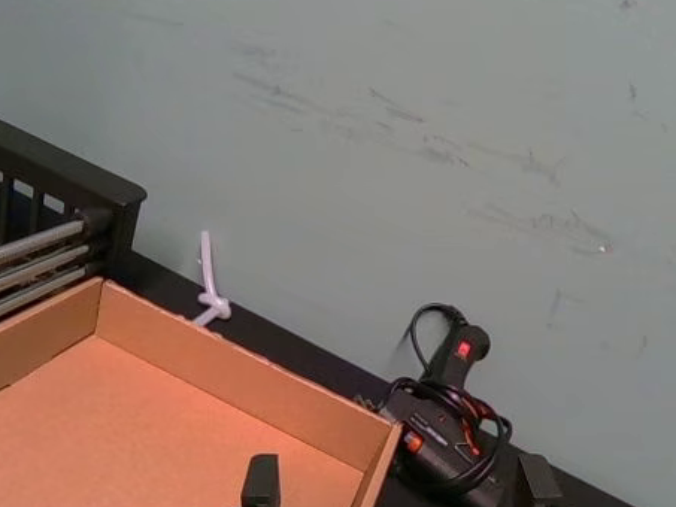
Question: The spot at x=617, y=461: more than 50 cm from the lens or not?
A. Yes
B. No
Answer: B

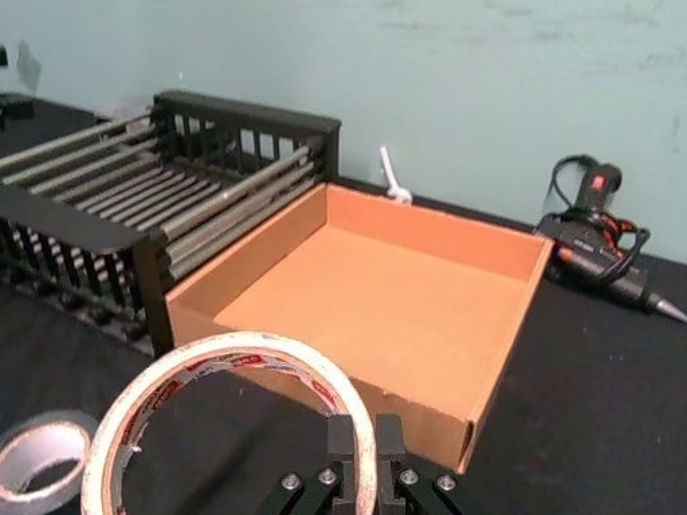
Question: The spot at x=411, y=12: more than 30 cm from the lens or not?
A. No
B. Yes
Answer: B

